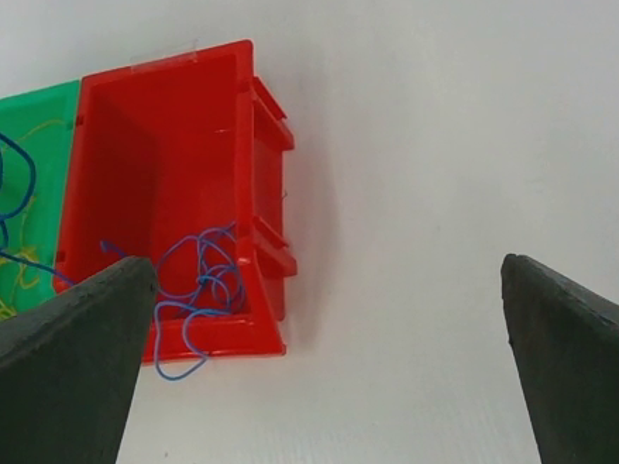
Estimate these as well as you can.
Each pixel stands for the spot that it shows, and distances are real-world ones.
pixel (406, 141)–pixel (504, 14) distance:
11.0 cm
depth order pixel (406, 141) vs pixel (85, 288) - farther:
pixel (406, 141)
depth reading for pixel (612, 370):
9.1 cm
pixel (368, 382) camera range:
34.9 cm
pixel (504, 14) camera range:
39.5 cm
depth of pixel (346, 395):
35.1 cm
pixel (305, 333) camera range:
37.1 cm
